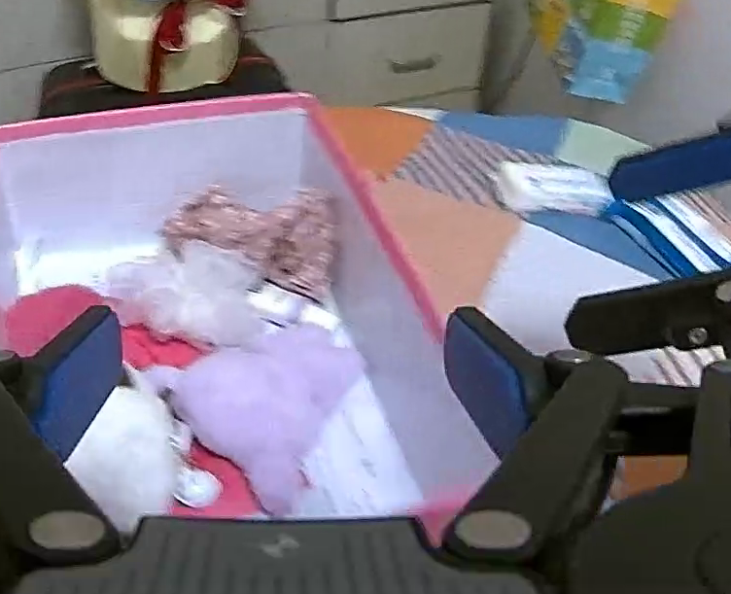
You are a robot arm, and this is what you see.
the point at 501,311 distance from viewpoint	482 millimeters.
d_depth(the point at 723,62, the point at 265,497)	501 millimeters.
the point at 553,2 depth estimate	995 millimeters.
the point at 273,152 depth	459 millimeters.
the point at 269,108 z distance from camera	438 millimeters.
